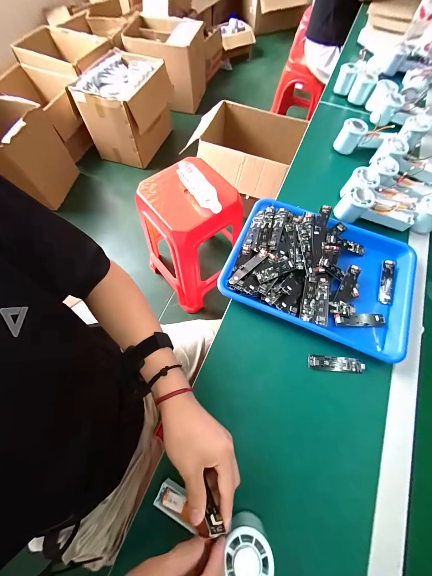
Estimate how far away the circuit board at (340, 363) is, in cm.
39.7
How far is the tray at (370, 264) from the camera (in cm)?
45.2
